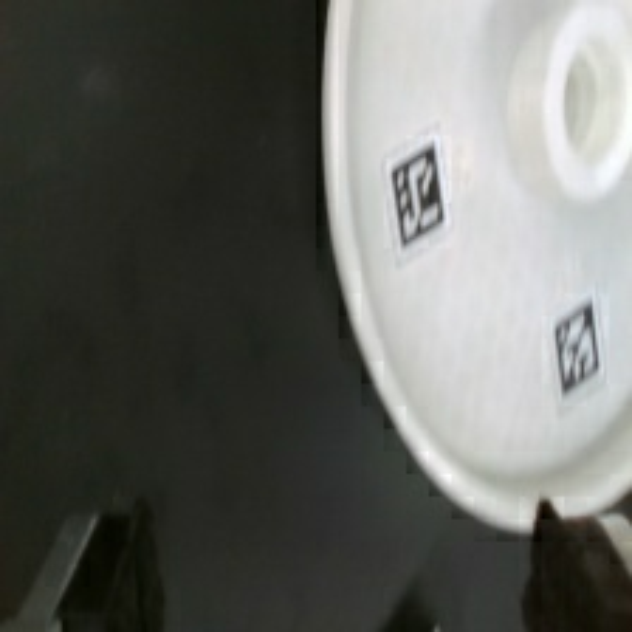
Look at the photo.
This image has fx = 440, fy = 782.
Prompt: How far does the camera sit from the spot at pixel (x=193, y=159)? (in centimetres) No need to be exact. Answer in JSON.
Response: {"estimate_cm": 18}

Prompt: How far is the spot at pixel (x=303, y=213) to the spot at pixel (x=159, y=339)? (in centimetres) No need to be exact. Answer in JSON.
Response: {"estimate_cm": 7}

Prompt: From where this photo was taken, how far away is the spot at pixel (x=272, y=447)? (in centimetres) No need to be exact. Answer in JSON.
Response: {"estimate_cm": 19}

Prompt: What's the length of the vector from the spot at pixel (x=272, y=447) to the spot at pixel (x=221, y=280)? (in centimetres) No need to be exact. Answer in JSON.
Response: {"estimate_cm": 5}

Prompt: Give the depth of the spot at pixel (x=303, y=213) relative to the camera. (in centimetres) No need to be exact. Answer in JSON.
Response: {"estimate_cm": 19}

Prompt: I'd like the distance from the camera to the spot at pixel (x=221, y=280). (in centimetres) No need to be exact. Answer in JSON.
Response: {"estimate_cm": 18}

